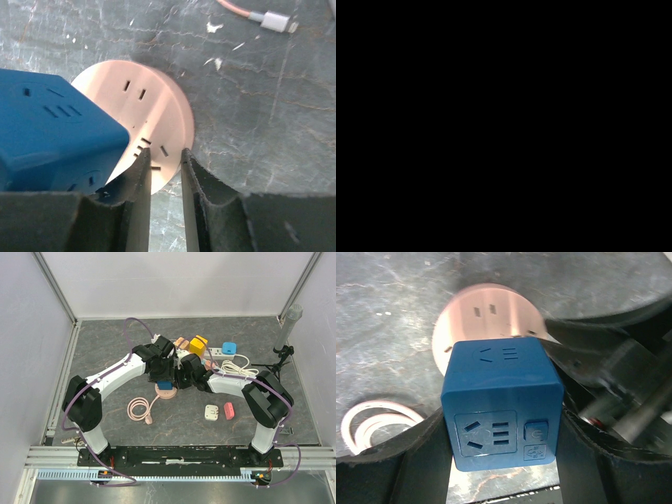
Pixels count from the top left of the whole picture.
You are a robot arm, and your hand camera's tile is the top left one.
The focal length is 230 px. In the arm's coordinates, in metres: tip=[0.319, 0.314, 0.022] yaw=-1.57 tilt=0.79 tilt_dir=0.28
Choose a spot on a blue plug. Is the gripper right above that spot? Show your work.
Blue plug: at (27, 131)
Spot straight below the gripper: (167, 152)
Gap right in the image ≈ -0.022 m
Gap up in the image ≈ 0.026 m
Image right, in the arm's axes = (cos(yaw), sin(yaw)) = (cos(-1.57), sin(-1.57)) = (0.001, -1.000)
Image up, in the arm's axes = (-sin(yaw), cos(yaw)) = (1.000, 0.001)
Move = gap right * image right + gap up * image up = -0.022 * (0.001, -1.000) + 0.026 * (1.000, 0.001) = (0.026, 0.022) m
Target = tip + move = (0.319, 0.314) + (0.026, 0.022) = (0.345, 0.336) m
Length of the move = sqrt(0.026^2 + 0.022^2) = 0.034 m
Lined up (within 0.02 m)? 0.034 >= 0.02, so no
